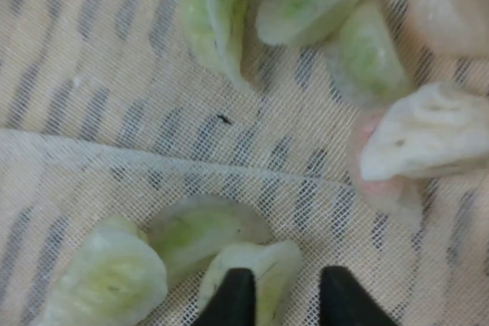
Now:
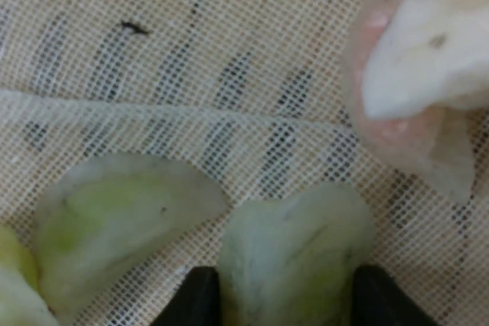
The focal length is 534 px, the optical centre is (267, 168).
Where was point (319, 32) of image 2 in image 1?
[332, 128]
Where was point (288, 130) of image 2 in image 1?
[313, 185]
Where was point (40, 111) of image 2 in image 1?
[162, 165]
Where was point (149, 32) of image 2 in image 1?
[232, 122]
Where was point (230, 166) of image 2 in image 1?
[275, 205]
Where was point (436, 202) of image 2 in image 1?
[399, 233]
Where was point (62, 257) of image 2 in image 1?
[176, 253]
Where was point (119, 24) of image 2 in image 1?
[215, 116]
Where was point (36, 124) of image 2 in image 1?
[158, 173]
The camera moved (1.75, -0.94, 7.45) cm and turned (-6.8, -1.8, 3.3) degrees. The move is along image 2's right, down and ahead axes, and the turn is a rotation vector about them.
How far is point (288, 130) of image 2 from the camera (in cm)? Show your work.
In image 1: (313, 185)
Lens distortion: small
Corrected for the turn = (313, 185) rotated by (6.8, 1.8, -3.3) degrees = (329, 118)
Shift in x = 329 - 288 = 41 px
Pixels from centre = 329 - 267 = 62 px
Depth = (focal length * move right - pixels from centre * move ahead) / shift = (534 * 1.75 - 62 * 7.45) / 41 = (934.5 - 461.9) / 41 = 472.6 / 41 = 11.5 cm
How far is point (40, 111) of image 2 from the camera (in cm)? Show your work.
In image 1: (162, 165)
Lens distortion: small
Corrected for the turn = (162, 165) rotated by (6.8, 1.8, -3.3) degrees = (177, 107)
Shift in x = 177 - 40 = 137 px
Pixels from centre = 177 - 267 = -90 px
Depth = (focal length * move right - pixels from centre * move ahead) / shift = (534 * 1.75 - (-90) * 7.45) / 137 = (934.5 - (-670.5)) / 137 = 1605 / 137 = 11.7 cm
